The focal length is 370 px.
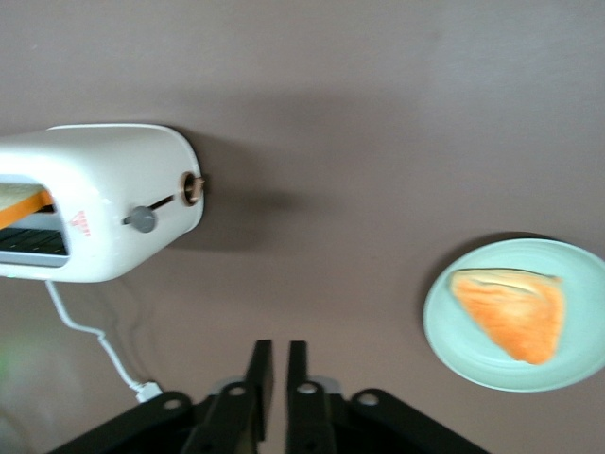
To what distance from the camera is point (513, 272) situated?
1.278 ft

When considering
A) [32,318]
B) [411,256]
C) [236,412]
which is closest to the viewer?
[236,412]

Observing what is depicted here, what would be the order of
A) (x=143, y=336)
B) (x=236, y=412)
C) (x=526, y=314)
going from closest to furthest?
(x=236, y=412) → (x=526, y=314) → (x=143, y=336)

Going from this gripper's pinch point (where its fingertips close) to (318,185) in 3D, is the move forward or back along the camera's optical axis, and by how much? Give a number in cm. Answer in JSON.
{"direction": "forward", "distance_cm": 26.5}

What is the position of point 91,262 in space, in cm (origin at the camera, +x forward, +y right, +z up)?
(32.2, -19.2, -3.1)

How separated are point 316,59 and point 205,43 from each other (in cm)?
12.3

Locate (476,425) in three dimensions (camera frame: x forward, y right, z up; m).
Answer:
(0.494, 0.233, -0.270)

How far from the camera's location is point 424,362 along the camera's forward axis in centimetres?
47.5

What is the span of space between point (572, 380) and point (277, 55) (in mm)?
487

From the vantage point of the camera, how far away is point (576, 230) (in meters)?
0.374

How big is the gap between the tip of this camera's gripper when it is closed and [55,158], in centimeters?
27.2

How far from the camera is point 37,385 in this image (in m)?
0.695

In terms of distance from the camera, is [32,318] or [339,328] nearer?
[339,328]

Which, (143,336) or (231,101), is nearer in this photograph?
(231,101)

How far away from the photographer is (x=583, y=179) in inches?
13.98

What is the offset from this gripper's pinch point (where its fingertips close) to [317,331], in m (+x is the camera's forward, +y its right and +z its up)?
(0.341, 0.024, -0.088)

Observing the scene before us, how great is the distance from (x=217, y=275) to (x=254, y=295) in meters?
0.057

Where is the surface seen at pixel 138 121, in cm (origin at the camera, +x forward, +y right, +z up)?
(44.1, -20.5, 13.0)

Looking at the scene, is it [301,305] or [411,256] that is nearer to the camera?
[411,256]

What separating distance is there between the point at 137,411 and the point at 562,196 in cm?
41.4

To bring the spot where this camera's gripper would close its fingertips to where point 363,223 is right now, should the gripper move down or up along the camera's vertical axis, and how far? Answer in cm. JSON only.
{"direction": "up", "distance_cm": 5.8}

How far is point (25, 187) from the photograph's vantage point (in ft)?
1.096

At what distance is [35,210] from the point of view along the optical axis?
1.055ft

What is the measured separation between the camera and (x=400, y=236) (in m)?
0.420

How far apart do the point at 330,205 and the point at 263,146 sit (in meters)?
0.103

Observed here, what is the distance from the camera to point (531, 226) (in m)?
0.382

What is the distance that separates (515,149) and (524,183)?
0.121 ft
